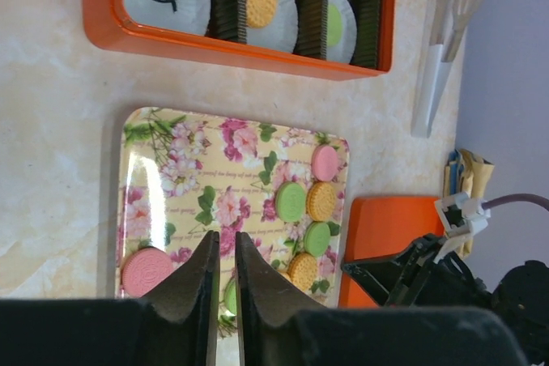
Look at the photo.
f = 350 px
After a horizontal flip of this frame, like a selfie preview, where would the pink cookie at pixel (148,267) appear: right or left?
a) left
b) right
b)
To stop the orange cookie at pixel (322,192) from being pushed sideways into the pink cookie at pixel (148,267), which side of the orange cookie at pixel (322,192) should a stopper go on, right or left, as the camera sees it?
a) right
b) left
b)
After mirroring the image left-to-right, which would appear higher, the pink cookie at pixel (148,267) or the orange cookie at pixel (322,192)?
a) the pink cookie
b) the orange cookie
b)
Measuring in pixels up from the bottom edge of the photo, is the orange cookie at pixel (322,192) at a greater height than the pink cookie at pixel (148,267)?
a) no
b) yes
b)
